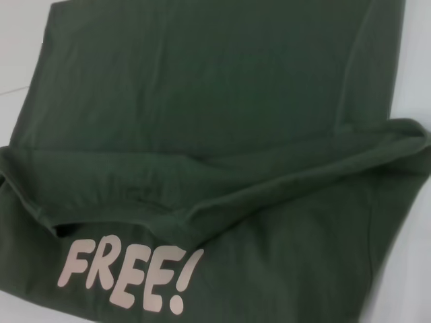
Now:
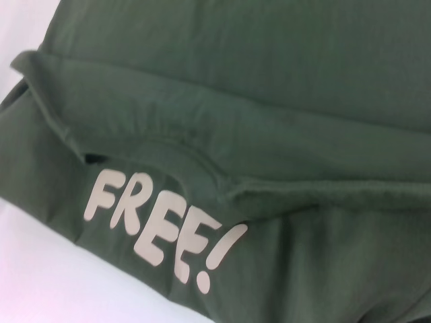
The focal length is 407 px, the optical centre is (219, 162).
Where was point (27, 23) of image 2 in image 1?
out of view
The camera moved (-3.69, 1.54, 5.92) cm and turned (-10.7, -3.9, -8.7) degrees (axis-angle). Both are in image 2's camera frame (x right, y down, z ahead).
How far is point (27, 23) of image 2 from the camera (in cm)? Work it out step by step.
In image 1: out of view, so can't triangulate
Depth ≈ 55.2 cm
